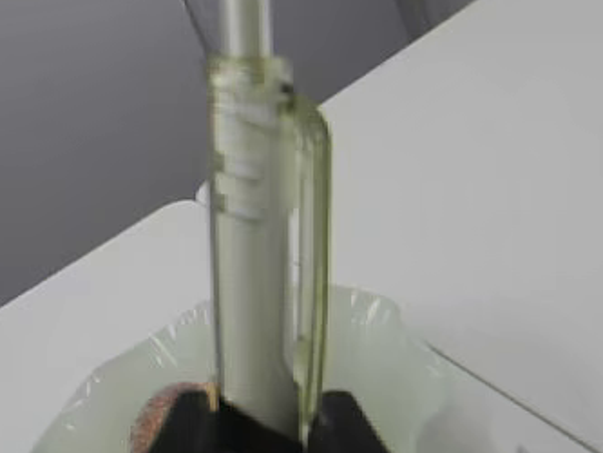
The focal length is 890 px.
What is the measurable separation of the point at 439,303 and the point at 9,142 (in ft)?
2.460

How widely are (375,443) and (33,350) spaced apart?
0.601 metres

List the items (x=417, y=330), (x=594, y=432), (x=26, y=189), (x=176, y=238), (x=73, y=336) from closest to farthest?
(x=594, y=432)
(x=417, y=330)
(x=73, y=336)
(x=176, y=238)
(x=26, y=189)

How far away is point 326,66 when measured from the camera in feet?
4.260

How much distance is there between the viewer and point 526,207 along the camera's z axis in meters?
0.575

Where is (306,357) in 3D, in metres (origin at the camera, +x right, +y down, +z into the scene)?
(0.001, 0.017, 0.114)

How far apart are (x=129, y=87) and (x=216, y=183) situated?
3.556 feet

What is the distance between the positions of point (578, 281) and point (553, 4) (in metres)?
0.419

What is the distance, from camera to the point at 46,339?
2.187 feet

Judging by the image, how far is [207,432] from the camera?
0.104m

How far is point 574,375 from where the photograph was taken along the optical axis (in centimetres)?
44.0

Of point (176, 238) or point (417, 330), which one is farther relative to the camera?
point (176, 238)

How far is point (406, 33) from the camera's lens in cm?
137.6

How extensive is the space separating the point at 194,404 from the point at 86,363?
52.6 centimetres

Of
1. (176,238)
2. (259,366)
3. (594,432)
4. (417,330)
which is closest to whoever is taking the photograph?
(259,366)

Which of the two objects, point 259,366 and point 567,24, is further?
point 567,24

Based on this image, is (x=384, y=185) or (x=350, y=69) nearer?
(x=384, y=185)

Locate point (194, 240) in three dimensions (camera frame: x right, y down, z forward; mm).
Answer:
(-86, 11, 710)

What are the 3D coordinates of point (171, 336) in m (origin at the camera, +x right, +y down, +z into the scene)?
(-0.074, 0.063, 0.504)

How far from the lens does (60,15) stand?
3.579 feet

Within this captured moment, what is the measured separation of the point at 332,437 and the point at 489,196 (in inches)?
20.40

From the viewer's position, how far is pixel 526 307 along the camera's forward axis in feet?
1.625

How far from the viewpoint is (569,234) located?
53.5cm
